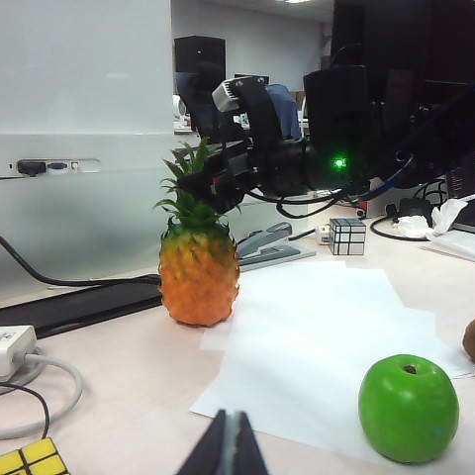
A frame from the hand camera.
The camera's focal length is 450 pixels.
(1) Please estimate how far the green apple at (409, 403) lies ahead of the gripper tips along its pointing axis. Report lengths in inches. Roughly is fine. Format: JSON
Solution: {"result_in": 7}
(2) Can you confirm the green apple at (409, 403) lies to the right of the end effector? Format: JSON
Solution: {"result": true}
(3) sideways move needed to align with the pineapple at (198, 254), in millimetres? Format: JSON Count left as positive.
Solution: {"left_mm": 84}
